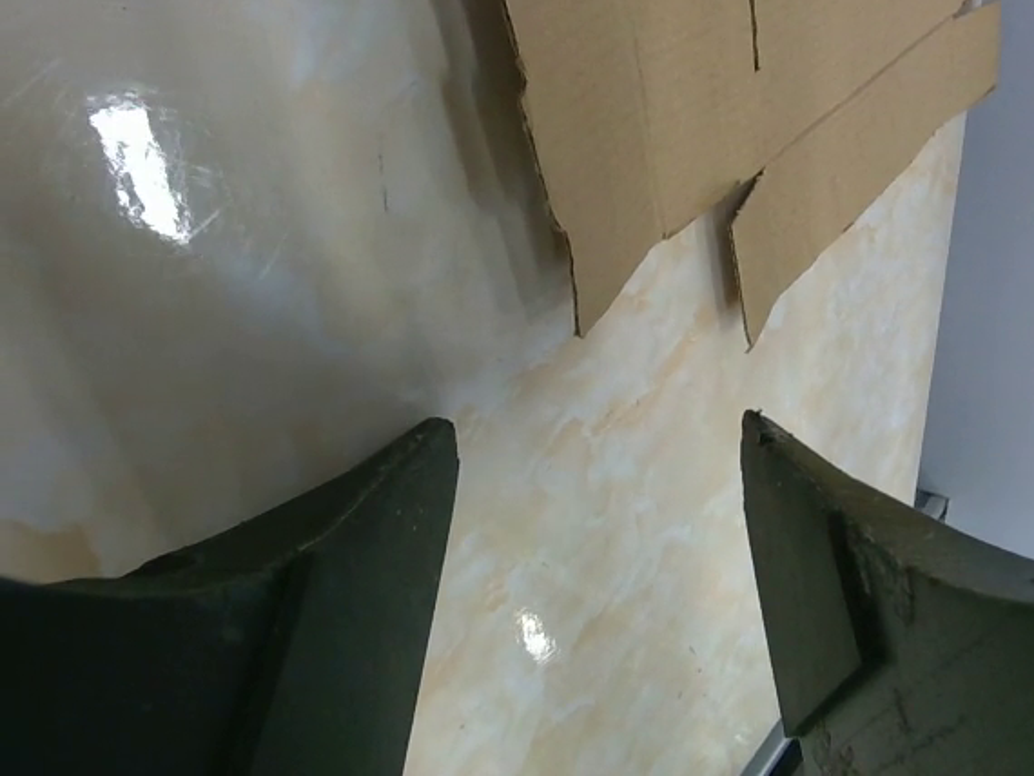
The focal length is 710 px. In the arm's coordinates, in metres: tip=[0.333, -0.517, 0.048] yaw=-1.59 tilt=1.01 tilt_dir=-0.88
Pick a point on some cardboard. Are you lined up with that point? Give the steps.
Cardboard: pixel (686, 37)
Where the gripper would land if lowered straight down: (507, 404)
Offset right in the image ≈ 0.062 m
Offset up in the image ≈ 0.085 m
Image right, in the arm's axes = (cos(yaw), sin(yaw)) = (cos(-1.59), sin(-1.59)) = (-0.019, -1.000)
Image up, in the arm's axes = (-sin(yaw), cos(yaw)) = (1.000, -0.019)
Move = offset right * image right + offset up * image up = 0.062 * (-0.019, -1.000) + 0.085 * (1.000, -0.019) = (0.084, -0.064) m
Target = tip + move = (0.333, -0.517) + (0.084, -0.064) = (0.417, -0.581) m
Length of the move = sqrt(0.084^2 + (-0.064)^2) = 0.106 m
Lined up (within 0.02 m)? 0.106 >= 0.02, so no
